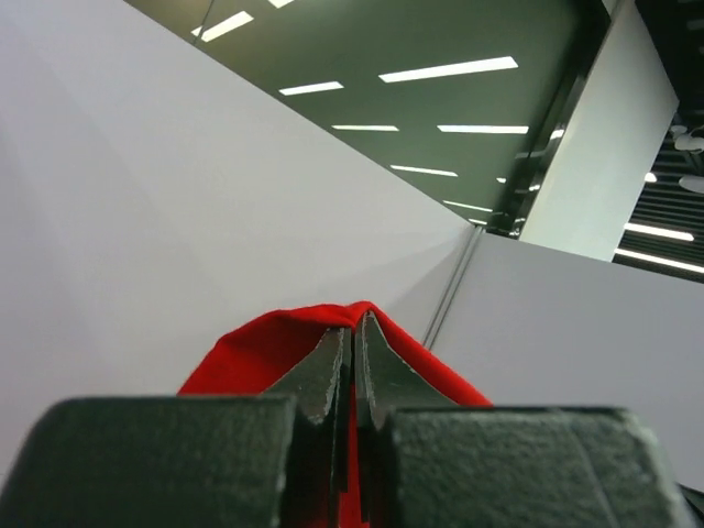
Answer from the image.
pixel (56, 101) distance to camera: 25 inches.
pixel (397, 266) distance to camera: 43 inches.
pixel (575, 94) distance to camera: 65 inches.
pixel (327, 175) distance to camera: 36 inches.
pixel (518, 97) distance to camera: 63 inches.
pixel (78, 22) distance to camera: 24 inches.
